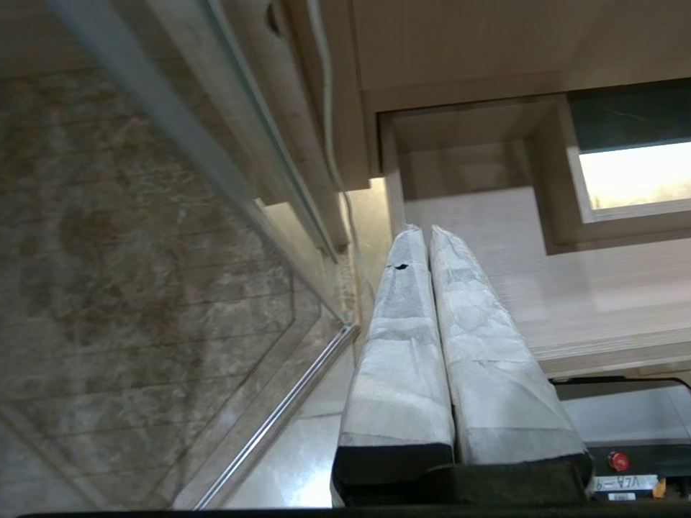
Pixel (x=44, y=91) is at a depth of 1237 millimetres.
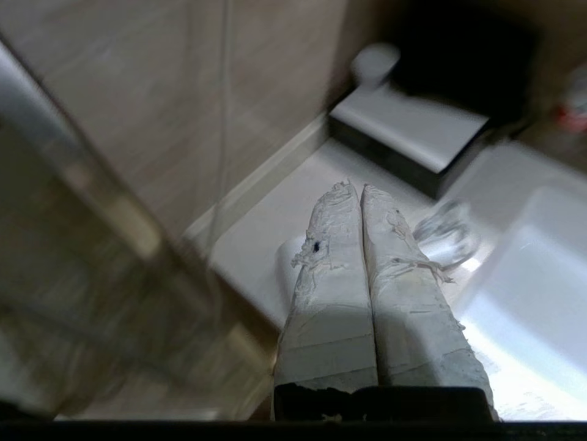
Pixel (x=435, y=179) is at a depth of 602 millimetres.
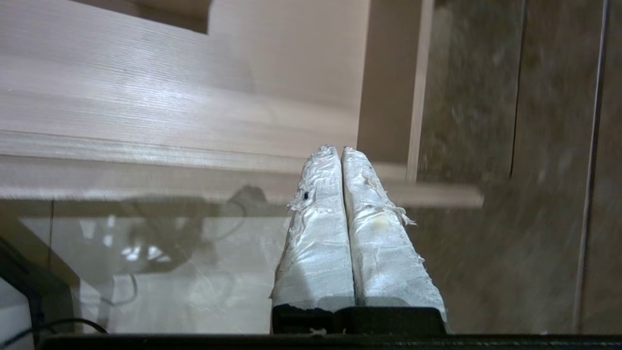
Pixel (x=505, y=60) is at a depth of 423 millimetres.
